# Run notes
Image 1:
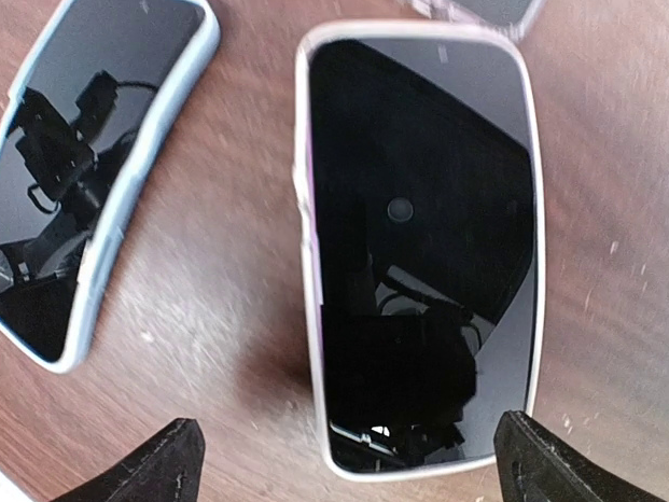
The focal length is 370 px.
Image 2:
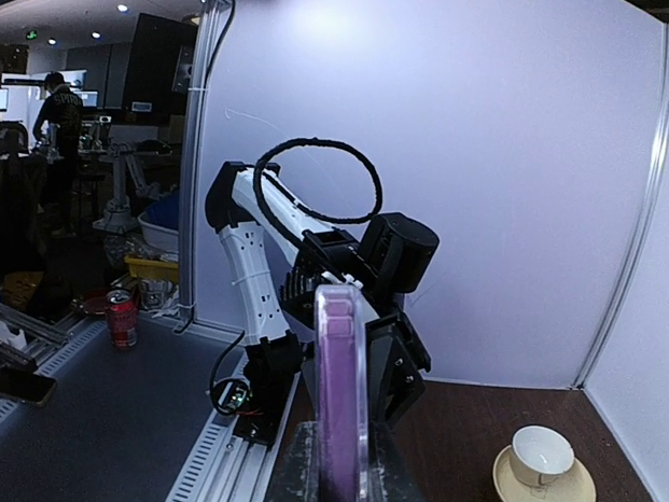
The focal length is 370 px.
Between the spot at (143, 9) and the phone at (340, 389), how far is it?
It's about 5358 millimeters.
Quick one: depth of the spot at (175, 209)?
Around 970 millimeters.
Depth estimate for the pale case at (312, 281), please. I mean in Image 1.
About 116 millimeters from the camera.
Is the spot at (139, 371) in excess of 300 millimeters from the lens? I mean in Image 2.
Yep.
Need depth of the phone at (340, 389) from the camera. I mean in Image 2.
75 millimeters, roughly.
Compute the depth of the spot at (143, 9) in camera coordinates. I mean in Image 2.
Roughly 3594 millimeters from the viewpoint.
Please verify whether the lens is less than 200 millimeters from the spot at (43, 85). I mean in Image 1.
Yep.
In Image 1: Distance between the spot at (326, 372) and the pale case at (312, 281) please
Roughly 31 millimeters in a straight line.
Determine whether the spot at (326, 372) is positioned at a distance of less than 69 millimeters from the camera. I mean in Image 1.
Nope.
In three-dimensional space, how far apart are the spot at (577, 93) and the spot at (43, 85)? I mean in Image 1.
209 millimeters or so.
